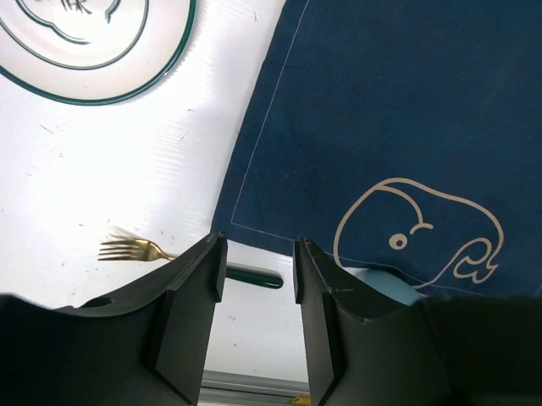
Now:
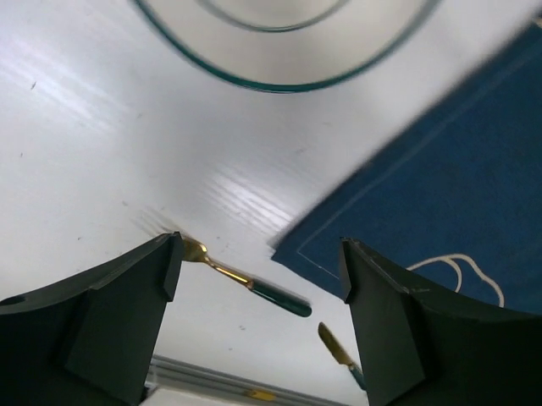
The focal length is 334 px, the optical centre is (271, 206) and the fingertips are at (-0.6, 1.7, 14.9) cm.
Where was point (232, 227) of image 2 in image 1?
[167, 219]
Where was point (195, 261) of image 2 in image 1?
[154, 259]
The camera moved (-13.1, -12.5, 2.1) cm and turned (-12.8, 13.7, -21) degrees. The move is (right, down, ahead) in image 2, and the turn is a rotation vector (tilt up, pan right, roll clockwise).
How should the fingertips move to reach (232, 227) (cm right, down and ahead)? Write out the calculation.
Match in image 1: (167, 219)
Lens distortion: small
Corrected for the turn = (167, 219) rotated by (12.8, -13.7, 21) degrees = (84, 82)
Parallax in x = 84 − 232 = -148 px
Pixels from centre = 84 − 271 = -187 px
Depth = (focal length × move right − pixels from centre × move ahead) / parallax = (334 × (-13.1) − (-187) × 2.1) / (-148) = (-4375.4 − (-392.7)) / (-148) = -3982.7 / (-148) = 26.9 cm
Right of the camera = (x − centre x) × depth / focal length = (232 − 271) × 26.9 / 334 = -3.1 cm
Down from the camera = (y − centre y) × depth / focal length = (227 − 206) × 26.9 / 334 = 1.7 cm
From the fingertips = (right, down, depth) − fingertips = (-3.1, 1.7, 26.9) − (-0.6, 1.7, 14.9) = (-2.5, 0.0, 12.0) cm
Would the fingertips close on that exact spot? no
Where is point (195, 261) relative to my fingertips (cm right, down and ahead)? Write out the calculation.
Match in image 1: (154, 259)
Lens distortion: small
Corrected for the turn = (154, 259) rotated by (12.8, -13.7, 21) degrees = (56, 120)
Parallax in y = 120 − 261 = -141 px
Pixels from centre = 120 − 206 = -86 px
Depth = (focal length × move down − pixels from centre × move ahead) / parallax = (334 × (-12.5) − (-86) × 2.1) / (-141) = (-4175 − (-180.6)) / (-141) = -3994.4 / (-141) = 28.3 cm
Right of the camera = (x − centre x) × depth / focal length = (195 − 271) × 28.3 / 334 = -6.4 cm
Down from the camera = (y − centre y) × depth / focal length = (261 − 206) × 28.3 / 334 = 4.7 cm
From the fingertips = (right, down, depth) − fingertips = (-6.4, 4.7, 28.3) − (-0.6, 1.7, 14.9) = (-5.8, 3.0, 13.4) cm
Would the fingertips close on that exact spot? no
